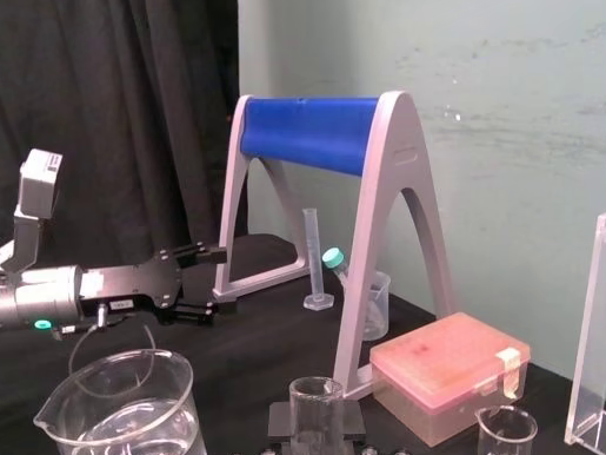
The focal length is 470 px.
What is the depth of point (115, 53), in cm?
106.0
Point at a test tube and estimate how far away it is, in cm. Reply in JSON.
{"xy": [314, 416], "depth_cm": 14.9}
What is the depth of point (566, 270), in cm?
69.0
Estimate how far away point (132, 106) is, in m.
1.050
